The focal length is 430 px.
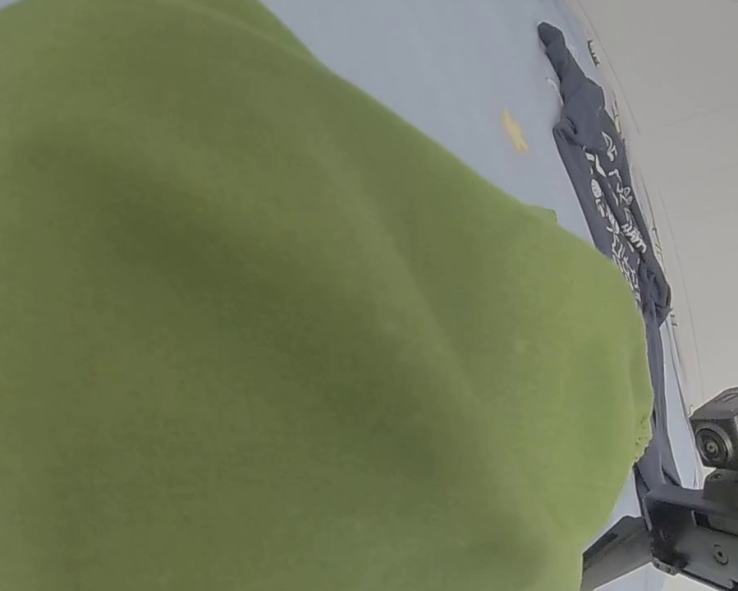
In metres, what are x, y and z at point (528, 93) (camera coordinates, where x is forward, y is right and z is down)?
(0.368, 0.140, -0.186)

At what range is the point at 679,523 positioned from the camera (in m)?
0.161

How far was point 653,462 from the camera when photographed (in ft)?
1.124

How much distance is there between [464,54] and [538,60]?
24.4 centimetres

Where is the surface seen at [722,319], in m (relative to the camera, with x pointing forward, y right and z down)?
(0.681, 0.674, 0.006)

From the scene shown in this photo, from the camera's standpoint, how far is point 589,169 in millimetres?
452

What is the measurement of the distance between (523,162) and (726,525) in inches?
9.82

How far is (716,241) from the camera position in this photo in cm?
71.1

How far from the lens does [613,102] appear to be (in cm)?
89.1

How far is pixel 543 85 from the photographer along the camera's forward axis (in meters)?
0.425

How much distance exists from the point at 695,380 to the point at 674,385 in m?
0.115

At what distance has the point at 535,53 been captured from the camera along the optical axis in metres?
0.457

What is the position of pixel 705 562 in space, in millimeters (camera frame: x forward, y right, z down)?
(146, 169, 118)

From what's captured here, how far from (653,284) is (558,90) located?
0.290m

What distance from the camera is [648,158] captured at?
83.0 centimetres

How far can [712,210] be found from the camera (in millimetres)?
723
